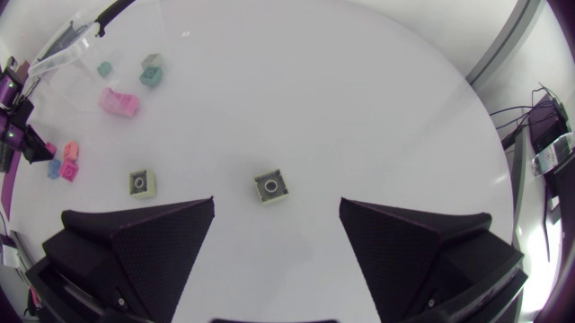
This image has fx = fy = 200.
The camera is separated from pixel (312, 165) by 250 millimetres.
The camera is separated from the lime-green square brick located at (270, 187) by 220 millimetres.
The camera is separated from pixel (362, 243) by 87 millimetres.
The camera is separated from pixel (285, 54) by 337 millimetres.
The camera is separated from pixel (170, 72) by 315 millimetres.
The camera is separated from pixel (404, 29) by 432 millimetres.
